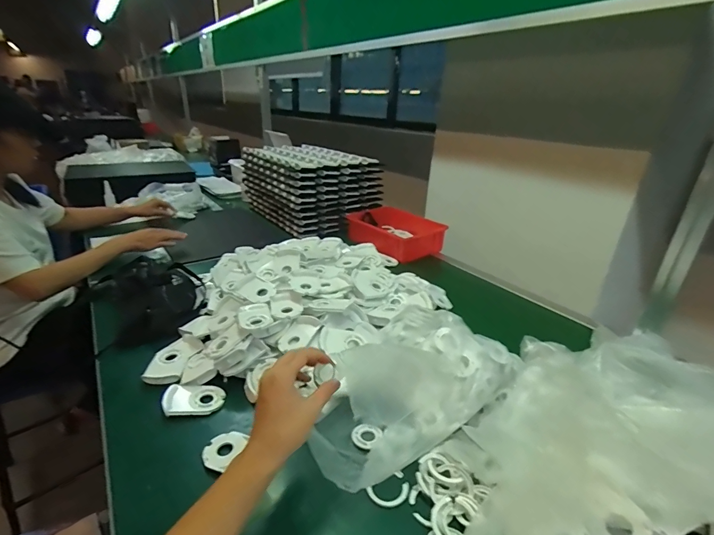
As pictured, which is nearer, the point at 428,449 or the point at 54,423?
the point at 428,449

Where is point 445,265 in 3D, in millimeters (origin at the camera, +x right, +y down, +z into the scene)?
(297, -8, 1218)

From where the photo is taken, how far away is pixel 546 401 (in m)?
0.486

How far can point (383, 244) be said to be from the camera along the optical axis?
1.186 metres

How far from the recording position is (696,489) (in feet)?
1.270

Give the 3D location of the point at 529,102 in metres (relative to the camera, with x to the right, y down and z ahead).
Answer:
(0.704, -0.674, 1.488)

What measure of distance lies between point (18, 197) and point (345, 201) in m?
0.970

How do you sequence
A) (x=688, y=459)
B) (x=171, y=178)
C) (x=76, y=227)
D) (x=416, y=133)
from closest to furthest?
(x=688, y=459) < (x=76, y=227) < (x=171, y=178) < (x=416, y=133)

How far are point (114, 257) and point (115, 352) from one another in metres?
0.410

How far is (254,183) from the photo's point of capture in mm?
1490

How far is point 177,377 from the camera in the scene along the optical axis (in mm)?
600

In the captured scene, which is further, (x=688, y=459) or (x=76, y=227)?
(x=76, y=227)

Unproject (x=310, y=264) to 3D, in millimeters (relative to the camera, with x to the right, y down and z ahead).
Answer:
(-108, -7, 856)

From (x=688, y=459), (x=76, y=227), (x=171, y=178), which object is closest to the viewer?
(x=688, y=459)

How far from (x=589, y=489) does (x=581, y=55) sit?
1.435m

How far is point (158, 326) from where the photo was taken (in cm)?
71.9

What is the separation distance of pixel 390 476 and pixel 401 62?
262.2 centimetres

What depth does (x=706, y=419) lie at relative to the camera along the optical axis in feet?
1.285

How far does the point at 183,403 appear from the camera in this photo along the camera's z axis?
547 mm

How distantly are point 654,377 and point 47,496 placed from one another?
5.446 ft

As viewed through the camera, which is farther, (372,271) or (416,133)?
(416,133)

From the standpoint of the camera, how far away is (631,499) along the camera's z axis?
38.9 cm

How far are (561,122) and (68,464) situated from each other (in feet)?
7.570
